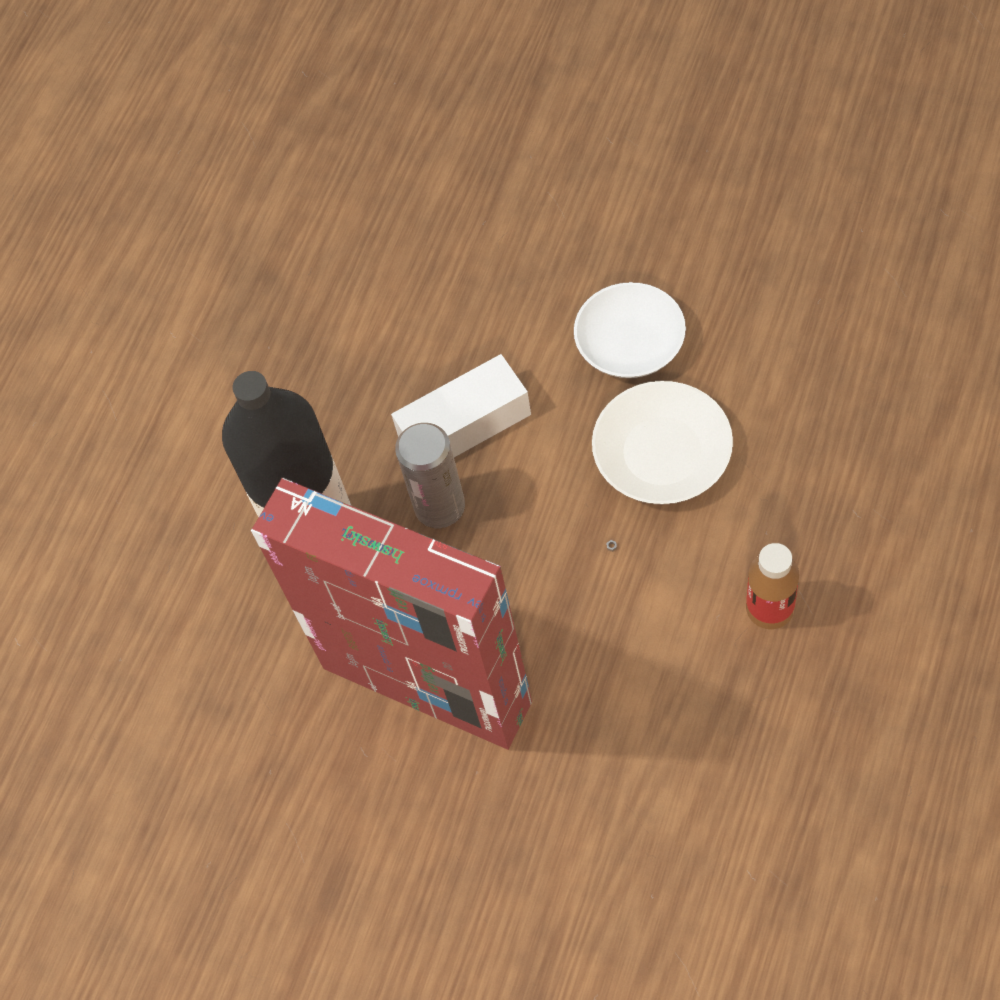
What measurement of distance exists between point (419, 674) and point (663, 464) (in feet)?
1.21

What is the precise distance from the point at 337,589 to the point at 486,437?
0.39 m

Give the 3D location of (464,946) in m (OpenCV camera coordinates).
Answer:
(-0.032, 0.406, 1.533)

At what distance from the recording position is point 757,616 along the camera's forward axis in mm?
1627

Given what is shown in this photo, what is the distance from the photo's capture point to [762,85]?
194.8cm

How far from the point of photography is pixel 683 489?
5.601 feet

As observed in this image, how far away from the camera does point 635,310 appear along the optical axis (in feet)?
5.96

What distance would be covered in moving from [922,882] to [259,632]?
0.68 meters

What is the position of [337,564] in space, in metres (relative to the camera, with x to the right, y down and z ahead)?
(-0.132, 0.052, 1.369)

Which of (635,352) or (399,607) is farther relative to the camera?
(635,352)

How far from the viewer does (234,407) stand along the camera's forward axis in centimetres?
149.8

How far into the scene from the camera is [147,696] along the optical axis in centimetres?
167.6

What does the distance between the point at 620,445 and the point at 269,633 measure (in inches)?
16.02

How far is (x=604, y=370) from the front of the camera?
5.778ft

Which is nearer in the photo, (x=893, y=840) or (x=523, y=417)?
(x=893, y=840)

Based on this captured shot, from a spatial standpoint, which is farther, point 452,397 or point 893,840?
point 452,397

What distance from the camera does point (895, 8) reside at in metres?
1.98
